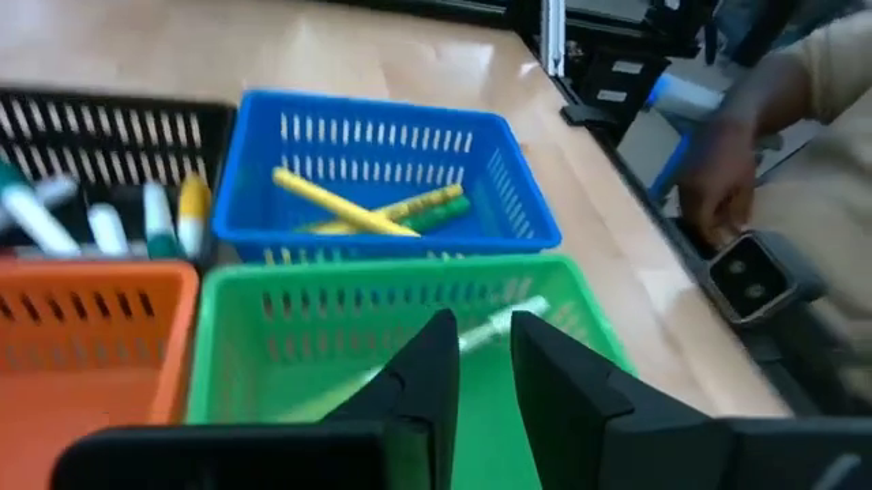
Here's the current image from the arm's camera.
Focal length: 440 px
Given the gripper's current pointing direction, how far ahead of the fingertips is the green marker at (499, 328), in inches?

3.4 inches

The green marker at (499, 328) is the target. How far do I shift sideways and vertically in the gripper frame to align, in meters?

right: 0.018 meters, down: 0.051 meters

